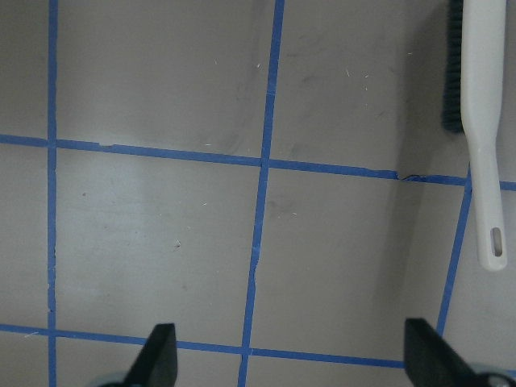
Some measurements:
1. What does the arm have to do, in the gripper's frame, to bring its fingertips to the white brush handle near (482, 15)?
Right 7.8 inches, then up 8.2 inches, then forward 8.2 inches
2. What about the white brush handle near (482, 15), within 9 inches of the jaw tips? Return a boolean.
False
